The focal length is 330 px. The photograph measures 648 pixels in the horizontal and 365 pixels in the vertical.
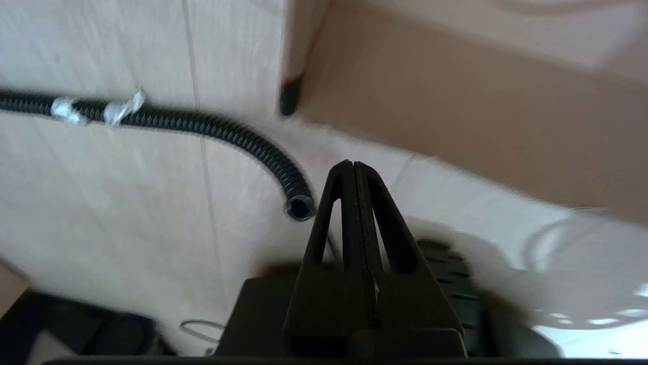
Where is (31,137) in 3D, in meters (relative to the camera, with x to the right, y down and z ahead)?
(-0.346, -0.058, 0.387)

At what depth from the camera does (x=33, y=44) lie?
0.290 metres

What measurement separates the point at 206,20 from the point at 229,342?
1.130 feet

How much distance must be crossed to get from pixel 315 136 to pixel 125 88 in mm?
185

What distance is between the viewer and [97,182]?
44.3 cm

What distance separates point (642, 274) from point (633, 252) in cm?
4.8

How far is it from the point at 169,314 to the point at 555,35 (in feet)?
3.191

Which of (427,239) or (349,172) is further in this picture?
(427,239)

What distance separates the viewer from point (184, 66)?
27.8cm

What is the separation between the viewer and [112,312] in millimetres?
964

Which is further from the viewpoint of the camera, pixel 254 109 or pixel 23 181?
pixel 23 181

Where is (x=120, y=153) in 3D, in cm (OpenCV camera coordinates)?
(-24.0, -3.9, 38.7)

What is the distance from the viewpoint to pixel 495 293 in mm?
460

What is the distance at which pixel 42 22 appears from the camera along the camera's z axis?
0.272 m

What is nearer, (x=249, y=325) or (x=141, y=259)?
(x=249, y=325)

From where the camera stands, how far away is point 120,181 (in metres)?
0.431

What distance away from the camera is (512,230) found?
1.171 ft

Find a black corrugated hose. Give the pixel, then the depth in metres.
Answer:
(202, 129), 0.302 metres
